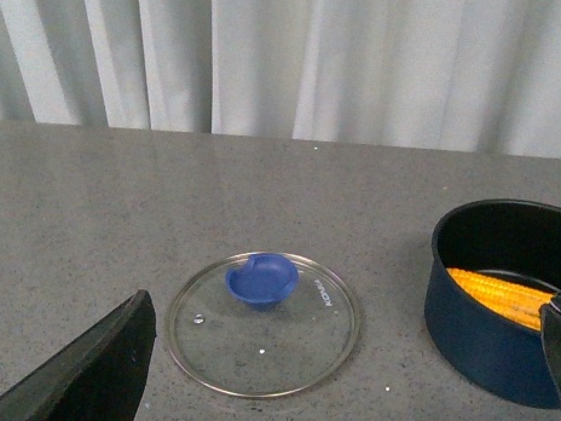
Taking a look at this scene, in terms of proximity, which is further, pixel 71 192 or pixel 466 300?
pixel 71 192

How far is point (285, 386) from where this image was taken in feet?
1.207

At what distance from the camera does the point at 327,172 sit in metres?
0.665

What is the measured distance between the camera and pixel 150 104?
0.755m

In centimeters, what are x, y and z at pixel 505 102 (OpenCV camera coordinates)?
(33.0, -15.8, 69.0)

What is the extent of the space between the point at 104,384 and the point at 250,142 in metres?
0.689

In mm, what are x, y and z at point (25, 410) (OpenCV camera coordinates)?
(-35, 28, 68)

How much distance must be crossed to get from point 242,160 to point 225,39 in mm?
169

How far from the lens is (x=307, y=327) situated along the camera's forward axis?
42.0cm

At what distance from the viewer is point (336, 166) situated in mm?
679

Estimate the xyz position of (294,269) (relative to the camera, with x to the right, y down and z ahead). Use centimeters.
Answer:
(1.2, 4.9, 40.6)

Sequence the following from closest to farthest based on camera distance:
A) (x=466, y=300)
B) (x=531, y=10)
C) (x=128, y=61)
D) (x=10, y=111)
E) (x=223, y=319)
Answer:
1. (x=466, y=300)
2. (x=223, y=319)
3. (x=531, y=10)
4. (x=128, y=61)
5. (x=10, y=111)

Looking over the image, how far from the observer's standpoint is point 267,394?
1.178 ft

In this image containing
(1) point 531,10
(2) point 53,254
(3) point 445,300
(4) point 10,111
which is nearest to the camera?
(3) point 445,300

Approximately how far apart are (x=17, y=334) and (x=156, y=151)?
0.367 meters

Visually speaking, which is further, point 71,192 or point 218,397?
point 71,192

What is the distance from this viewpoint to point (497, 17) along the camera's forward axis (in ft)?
1.989

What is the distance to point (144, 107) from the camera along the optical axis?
2.532 feet

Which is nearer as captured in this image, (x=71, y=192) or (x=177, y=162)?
(x=71, y=192)

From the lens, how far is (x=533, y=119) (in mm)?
672

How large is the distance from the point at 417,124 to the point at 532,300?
1.230ft

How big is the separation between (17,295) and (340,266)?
1.019 ft

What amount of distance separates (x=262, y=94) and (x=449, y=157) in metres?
0.294
